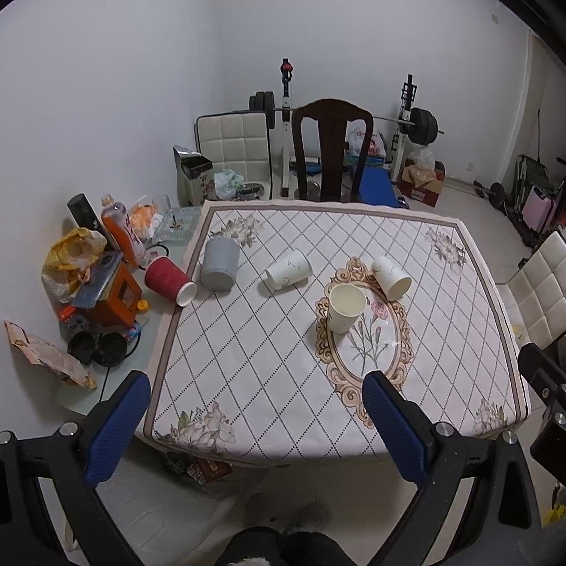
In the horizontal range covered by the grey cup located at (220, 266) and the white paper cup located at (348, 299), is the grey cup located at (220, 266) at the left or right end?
Left
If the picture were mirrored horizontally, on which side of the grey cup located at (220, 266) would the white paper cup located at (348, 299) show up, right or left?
Left
